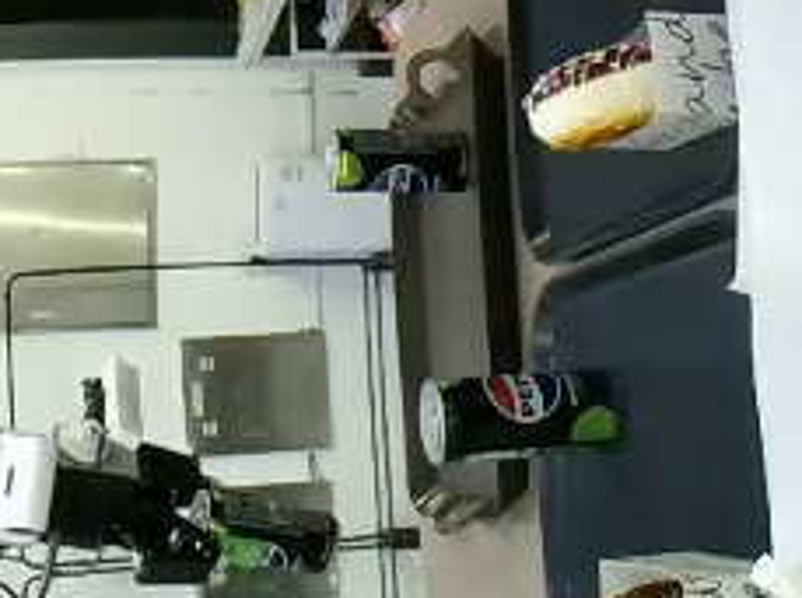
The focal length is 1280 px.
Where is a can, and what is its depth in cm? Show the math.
Position in the image: (530, 414)
Edge pixels: (422, 422), (611, 406)
Size in pixels = sqrt((611 - 422)**2 + (422 - 406)**2) = 190 px
Real size ~ 10.9 cm
Depth = focal length * real size / size in pixels = 1280 * 10.9 / 190 = 73.4 cm
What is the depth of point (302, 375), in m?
3.273
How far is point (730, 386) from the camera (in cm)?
60.7
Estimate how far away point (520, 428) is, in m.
0.701
